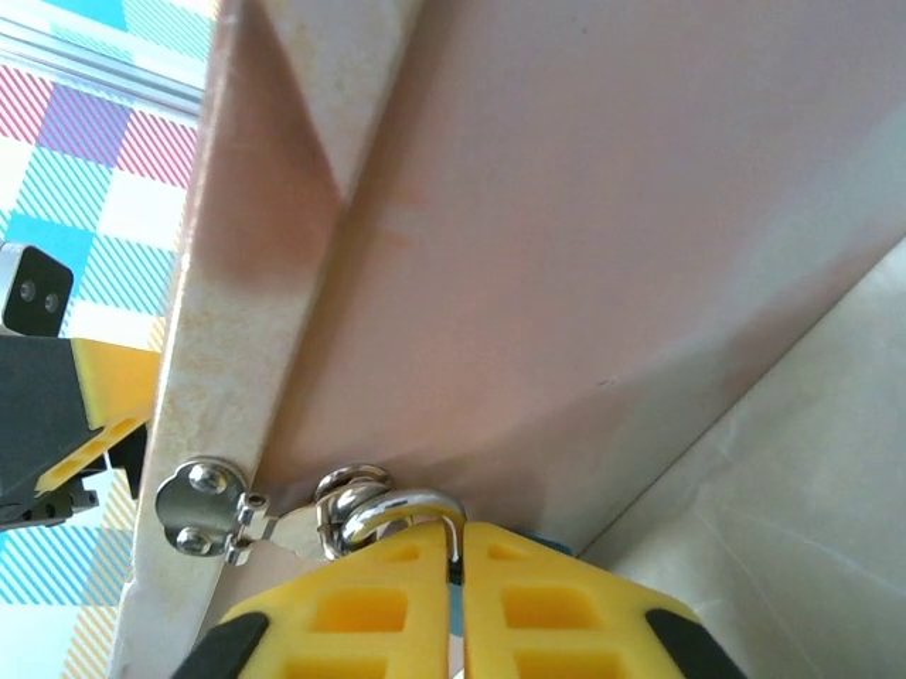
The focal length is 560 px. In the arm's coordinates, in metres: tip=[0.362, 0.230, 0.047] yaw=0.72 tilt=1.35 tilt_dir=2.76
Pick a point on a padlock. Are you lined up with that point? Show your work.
Padlock: at (404, 505)
Where the gripper would land if lowered straight down: (455, 551)
Gap right in the image ~ 0.000 m
Gap up in the image ~ 0.006 m
Image right, in the arm's axes = (cos(yaw), sin(yaw)) = (cos(0.72), sin(0.72)) = (0.752, 0.659)
Image up, in the arm's axes = (-sin(yaw), cos(yaw)) = (-0.659, 0.752)
Move = gap right * image right + gap up * image up = 0.000 * (0.752, 0.659) + 0.006 * (-0.659, 0.752) = (-0.004, 0.005) m
Goal = tip + move = (0.362, 0.230) + (-0.004, 0.005) = (0.358, 0.235) m
Distance to move = sqrt((-0.004)**2 + 0.005**2) = 0.006 m
Lined up (within 0.02 m)? 0.006 < 0.02, so yes
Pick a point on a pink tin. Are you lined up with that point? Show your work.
Pink tin: at (595, 242)
Where the gripper would land if lowered straight down: (455, 551)
Gap right in the image ~ 0.046 m
Gap up in the image ~ 0.029 m
Image right, in the arm's axes = (cos(yaw), sin(yaw)) = (cos(0.72), sin(0.72)) = (0.752, 0.659)
Image up, in the arm's axes = (-sin(yaw), cos(yaw)) = (-0.659, 0.752)
Move = gap right * image right + gap up * image up = 0.046 * (0.752, 0.659) + 0.029 * (-0.659, 0.752) = (0.015, 0.052) m
Goal = tip + move = (0.362, 0.230) + (0.015, 0.052) = (0.377, 0.282) m
Distance to move = sqrt(0.015**2 + 0.052**2) = 0.054 m
Lined up (within 0.02 m)? 0.054 >= 0.02, so no
